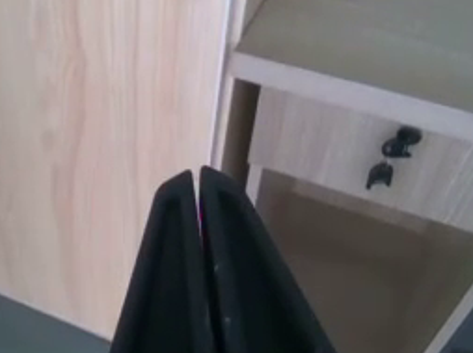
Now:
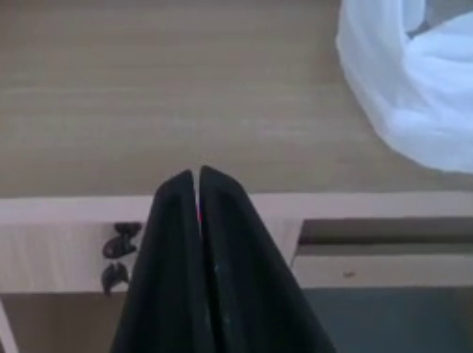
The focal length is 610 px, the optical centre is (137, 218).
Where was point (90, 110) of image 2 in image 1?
[406, 33]
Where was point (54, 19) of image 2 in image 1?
out of view
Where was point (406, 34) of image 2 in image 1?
out of view
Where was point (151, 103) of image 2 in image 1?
[463, 42]
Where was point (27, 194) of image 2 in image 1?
[339, 77]
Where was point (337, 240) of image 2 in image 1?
out of view
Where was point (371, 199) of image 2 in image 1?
out of view
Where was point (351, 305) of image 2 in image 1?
out of view
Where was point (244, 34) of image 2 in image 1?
out of view
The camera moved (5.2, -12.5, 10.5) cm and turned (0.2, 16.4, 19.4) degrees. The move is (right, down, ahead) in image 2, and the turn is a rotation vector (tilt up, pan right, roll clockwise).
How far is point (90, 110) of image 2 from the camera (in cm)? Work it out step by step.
Same point in image 1: (406, 33)
Lens distortion: small
With the camera's turn undone = (406, 33) rotated by (-0.2, -16.4, -19.4) degrees = (150, 1)
Parallax in y = 1 − 110 = -109 px
Pixels from centre = 1 − 218 = -217 px
Depth = (focal length × move down − pixels from centre × move ahead) ÷ parallax = (610 × (-12.5) − (-217) × 10.5) ÷ (-109) = (-7625 − (-2278.5)) ÷ (-109) = -5346.5 ÷ (-109) = 49.1 cm
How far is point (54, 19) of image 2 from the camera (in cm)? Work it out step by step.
Same point in image 1: out of view, so can't triangulate
Depth ≈ 56.8 cm
